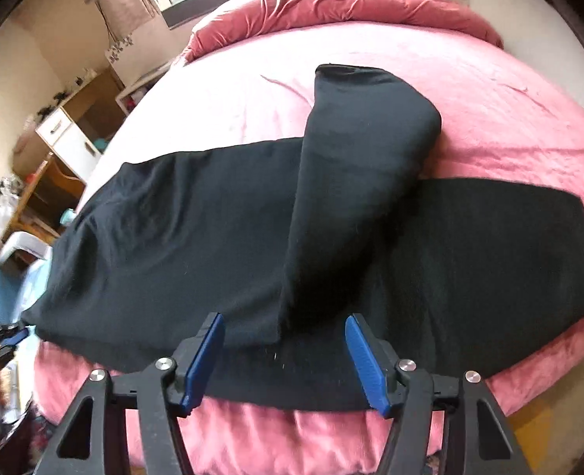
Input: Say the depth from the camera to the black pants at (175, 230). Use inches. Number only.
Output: 7.6
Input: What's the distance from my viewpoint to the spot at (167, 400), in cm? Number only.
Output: 5.0
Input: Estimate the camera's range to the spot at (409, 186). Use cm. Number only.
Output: 15.5
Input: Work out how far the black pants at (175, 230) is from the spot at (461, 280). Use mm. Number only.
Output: 227
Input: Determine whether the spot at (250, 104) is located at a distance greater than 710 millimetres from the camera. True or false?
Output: false
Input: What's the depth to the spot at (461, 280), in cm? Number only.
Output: 12.8
